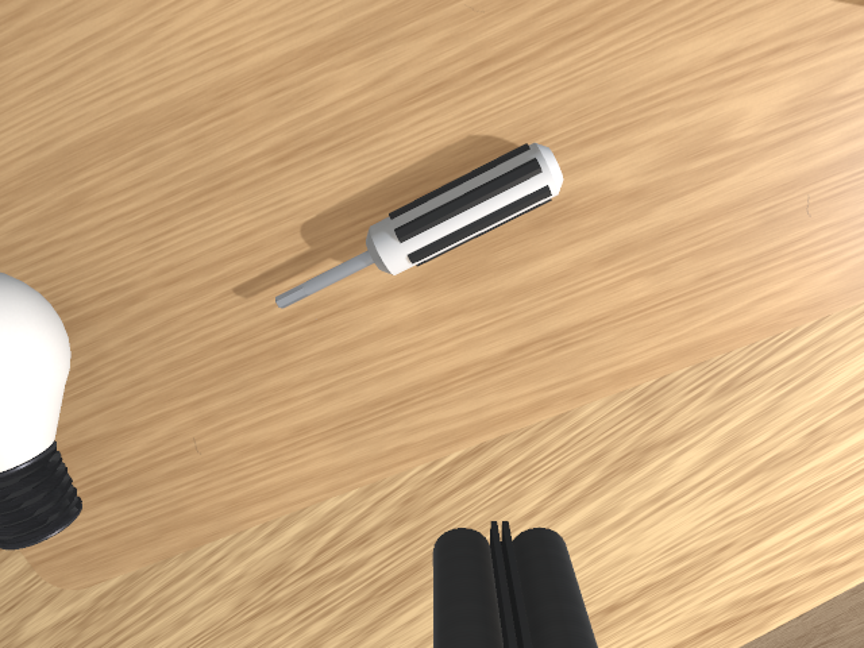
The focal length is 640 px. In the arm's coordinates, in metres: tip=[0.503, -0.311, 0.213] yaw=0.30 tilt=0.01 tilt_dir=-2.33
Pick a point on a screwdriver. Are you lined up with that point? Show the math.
Screwdriver: pixel (450, 216)
Going straight down, the gripper lands at: (465, 317)
Gap right in the picture ~ -0.006 m
Gap up in the picture ~ 0.036 m
Picture right, in the arm's axes = (cos(yaw), sin(yaw)) = (cos(0.30), sin(0.30)) = (0.955, 0.296)
Picture up, in the arm's axes = (-sin(yaw), cos(yaw)) = (-0.296, 0.955)
Move = gap right * picture right + gap up * picture up = -0.006 * (0.955, 0.296) + 0.036 * (-0.296, 0.955) = (-0.016, 0.033) m
Goal = tip + move = (0.503, -0.311) + (-0.016, 0.033) = (0.487, -0.278) m
Distance to move = sqrt((-0.016)**2 + 0.033**2) = 0.037 m
Lined up (within 0.02 m)? 0.037 >= 0.02, so no
